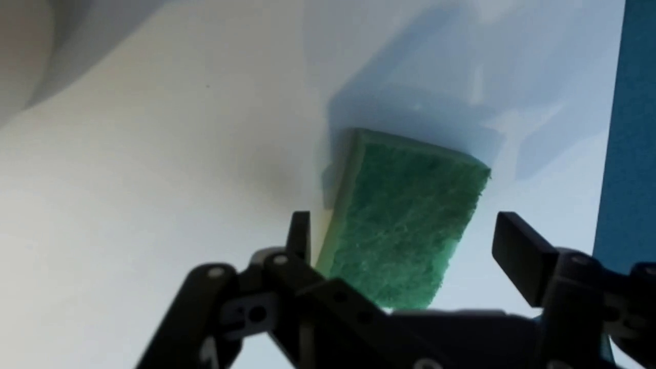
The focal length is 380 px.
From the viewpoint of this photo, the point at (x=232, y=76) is 15.0 cm away.
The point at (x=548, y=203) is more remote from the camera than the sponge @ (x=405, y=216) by 3.5 cm.
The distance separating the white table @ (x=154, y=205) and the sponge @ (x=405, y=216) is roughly 11.2 cm.
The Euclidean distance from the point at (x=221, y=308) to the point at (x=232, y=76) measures 9.2 cm.
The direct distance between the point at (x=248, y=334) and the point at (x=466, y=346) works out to 6.5 cm.
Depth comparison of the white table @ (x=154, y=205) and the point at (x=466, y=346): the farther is the white table @ (x=154, y=205).
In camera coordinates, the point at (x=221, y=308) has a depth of 9.8 cm.
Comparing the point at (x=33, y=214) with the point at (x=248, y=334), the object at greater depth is the point at (x=33, y=214).
